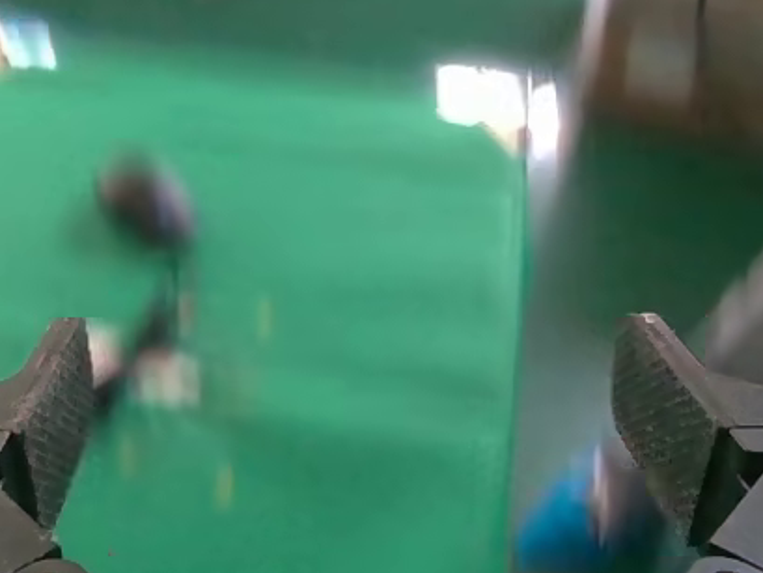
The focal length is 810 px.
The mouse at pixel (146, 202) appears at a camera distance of 66 centimeters.
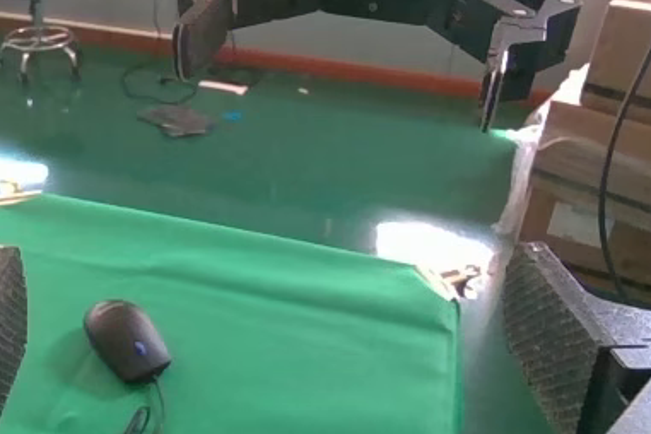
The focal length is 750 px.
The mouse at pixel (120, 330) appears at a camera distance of 70 centimeters.
